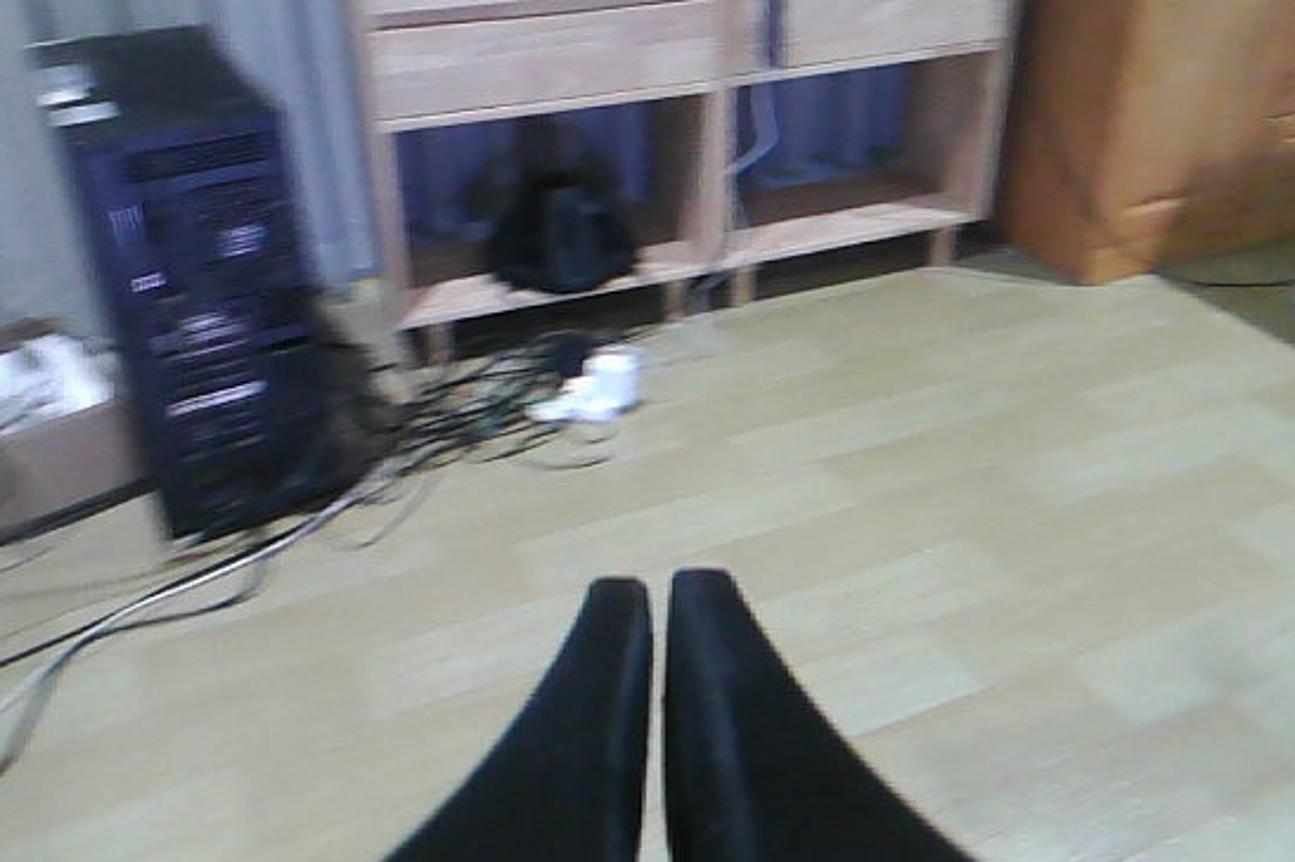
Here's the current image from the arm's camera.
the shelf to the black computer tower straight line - 0.6 m
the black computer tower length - 0.7 m
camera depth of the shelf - 1.7 m
